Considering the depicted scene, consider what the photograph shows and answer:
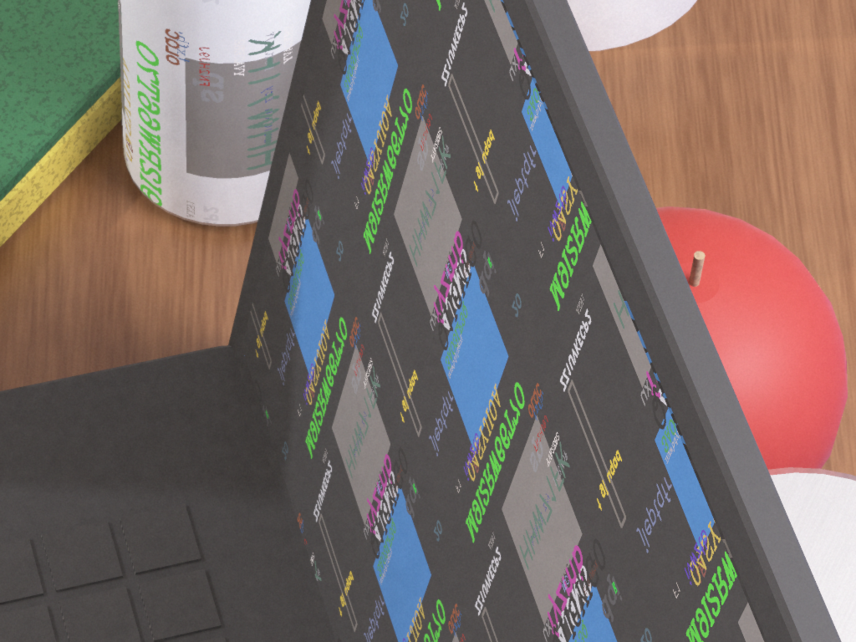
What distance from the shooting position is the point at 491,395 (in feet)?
1.987

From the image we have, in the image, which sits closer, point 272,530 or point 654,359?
point 654,359

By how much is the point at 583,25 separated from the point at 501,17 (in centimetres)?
27.5

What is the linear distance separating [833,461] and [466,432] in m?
0.188

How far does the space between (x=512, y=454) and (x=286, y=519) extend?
0.530ft

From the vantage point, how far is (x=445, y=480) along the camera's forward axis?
2.089 feet

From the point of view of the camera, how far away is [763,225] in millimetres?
827

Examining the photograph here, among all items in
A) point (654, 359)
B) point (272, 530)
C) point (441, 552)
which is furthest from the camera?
point (272, 530)

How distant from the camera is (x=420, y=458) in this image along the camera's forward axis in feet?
2.133

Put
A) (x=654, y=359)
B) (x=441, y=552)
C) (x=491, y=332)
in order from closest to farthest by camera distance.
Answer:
(x=654, y=359)
(x=491, y=332)
(x=441, y=552)

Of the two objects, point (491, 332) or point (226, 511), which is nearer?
point (491, 332)

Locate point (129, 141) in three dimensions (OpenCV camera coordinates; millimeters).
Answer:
(-77, -46, 809)

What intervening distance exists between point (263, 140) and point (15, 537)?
0.121 metres

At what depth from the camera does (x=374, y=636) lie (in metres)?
0.693

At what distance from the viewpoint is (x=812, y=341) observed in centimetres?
72.4

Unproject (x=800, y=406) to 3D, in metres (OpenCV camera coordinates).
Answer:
(0.086, 0.020, 0.719)

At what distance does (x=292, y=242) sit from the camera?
0.719m

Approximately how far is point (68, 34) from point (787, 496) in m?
0.269

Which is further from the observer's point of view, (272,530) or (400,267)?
(272,530)

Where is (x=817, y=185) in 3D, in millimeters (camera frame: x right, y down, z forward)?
(104, -36, 836)

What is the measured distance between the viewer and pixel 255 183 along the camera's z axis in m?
0.800

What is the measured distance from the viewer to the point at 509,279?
58.9 cm

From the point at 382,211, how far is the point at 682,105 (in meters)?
0.213
